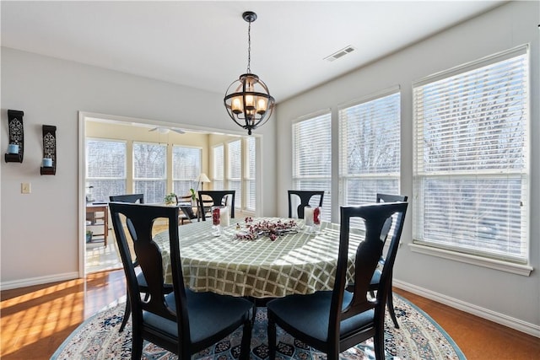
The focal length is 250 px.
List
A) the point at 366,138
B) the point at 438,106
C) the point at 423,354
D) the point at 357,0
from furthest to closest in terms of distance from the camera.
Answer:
the point at 366,138 → the point at 438,106 → the point at 357,0 → the point at 423,354

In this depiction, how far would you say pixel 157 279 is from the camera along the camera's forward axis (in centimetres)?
128

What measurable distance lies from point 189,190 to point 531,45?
7036 mm

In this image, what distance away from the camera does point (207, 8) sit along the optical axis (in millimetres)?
2203

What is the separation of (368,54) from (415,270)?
8.30 ft

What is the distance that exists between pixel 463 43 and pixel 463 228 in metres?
1.77

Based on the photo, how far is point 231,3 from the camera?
2.16 m

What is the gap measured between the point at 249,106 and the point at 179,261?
1.35m

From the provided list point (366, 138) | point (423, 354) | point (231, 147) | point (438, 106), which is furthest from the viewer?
point (231, 147)

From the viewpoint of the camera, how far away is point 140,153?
6598mm

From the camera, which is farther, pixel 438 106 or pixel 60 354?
pixel 438 106

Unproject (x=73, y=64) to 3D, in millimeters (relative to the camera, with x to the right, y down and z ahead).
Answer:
(-2450, -1443, 3176)

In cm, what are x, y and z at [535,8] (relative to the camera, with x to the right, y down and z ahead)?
(210, -136, 201)

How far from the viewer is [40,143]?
9.87 ft

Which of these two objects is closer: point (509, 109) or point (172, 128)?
point (509, 109)

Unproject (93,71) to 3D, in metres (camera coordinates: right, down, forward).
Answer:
(-2.28, -1.40, 3.28)

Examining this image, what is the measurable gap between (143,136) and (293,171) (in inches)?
169

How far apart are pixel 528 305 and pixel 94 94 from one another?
4.99m

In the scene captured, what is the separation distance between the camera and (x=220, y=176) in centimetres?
721

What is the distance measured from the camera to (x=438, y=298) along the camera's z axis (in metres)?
2.56

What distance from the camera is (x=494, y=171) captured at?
7.29ft

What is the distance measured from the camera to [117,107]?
3430 millimetres

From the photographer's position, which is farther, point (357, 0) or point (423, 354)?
point (357, 0)
